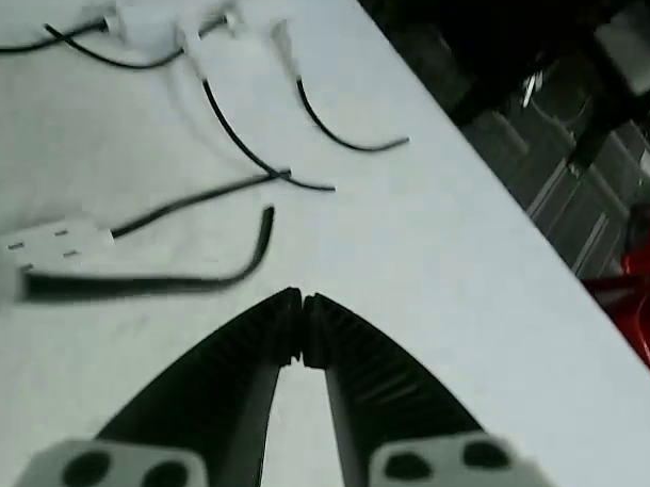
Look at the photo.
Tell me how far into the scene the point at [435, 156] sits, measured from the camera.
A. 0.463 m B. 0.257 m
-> A
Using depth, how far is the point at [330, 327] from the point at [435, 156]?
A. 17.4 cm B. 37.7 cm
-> B
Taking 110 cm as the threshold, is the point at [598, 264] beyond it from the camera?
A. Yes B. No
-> A
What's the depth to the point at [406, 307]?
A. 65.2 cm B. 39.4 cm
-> B
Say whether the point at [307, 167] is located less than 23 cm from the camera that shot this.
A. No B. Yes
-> A
